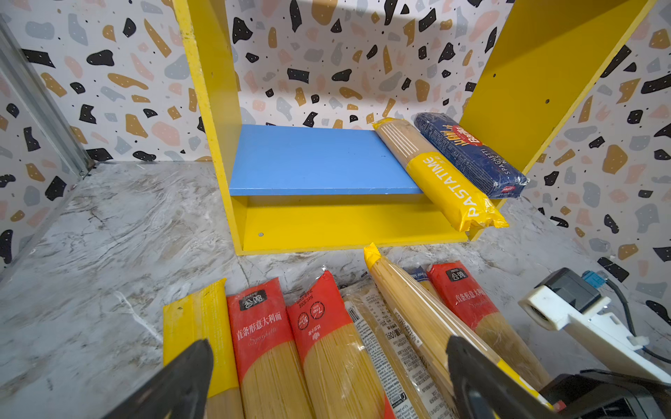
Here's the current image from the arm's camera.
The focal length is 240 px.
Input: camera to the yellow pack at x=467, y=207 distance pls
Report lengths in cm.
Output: around 32.2 centimetres
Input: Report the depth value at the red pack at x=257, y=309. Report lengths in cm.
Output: around 33.7 centimetres
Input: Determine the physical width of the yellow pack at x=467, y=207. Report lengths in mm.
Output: around 60 millimetres
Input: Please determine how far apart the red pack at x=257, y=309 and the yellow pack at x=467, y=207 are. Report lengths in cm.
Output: around 32.2 centimetres
